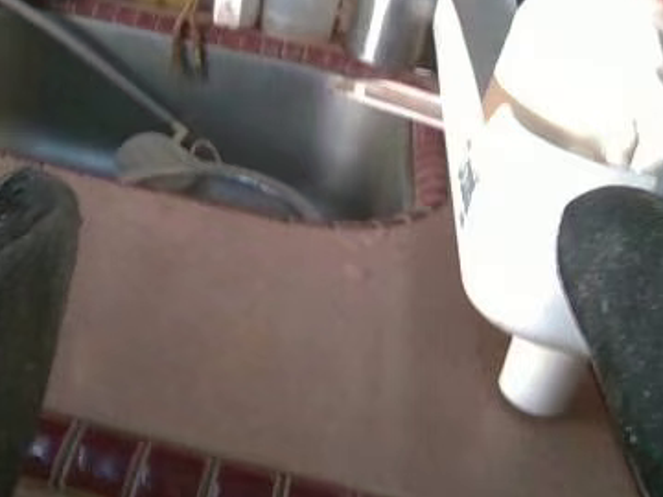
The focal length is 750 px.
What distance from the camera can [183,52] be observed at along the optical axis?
2.093 ft

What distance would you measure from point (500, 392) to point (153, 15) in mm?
509

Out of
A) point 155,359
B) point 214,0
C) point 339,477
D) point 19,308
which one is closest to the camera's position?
point 19,308

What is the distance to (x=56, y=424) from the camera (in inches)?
8.18

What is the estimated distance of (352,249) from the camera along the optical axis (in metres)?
0.332

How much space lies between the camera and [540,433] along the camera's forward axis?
0.814ft

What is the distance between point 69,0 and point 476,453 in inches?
22.26

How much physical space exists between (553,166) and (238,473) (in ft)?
0.382

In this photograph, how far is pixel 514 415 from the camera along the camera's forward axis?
254 mm

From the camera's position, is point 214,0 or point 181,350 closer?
point 181,350

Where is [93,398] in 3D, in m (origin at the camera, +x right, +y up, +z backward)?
(-0.070, -0.044, -0.219)

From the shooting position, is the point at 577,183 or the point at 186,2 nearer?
the point at 577,183

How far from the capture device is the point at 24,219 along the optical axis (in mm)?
78

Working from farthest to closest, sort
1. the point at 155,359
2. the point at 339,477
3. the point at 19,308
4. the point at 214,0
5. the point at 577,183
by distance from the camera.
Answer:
1. the point at 214,0
2. the point at 155,359
3. the point at 339,477
4. the point at 577,183
5. the point at 19,308

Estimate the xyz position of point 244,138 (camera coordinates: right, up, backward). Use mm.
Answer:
(-81, 101, -671)

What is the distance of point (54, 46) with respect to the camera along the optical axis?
63.3 centimetres

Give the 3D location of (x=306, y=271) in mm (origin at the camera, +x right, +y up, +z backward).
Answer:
(-11, -9, -307)

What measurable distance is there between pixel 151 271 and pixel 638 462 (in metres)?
0.219

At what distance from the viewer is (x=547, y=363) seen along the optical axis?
238 millimetres

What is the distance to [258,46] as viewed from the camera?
64.1 centimetres

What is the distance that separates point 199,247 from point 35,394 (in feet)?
0.736

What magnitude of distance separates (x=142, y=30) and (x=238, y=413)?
0.493 m

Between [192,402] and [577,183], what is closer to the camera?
[577,183]
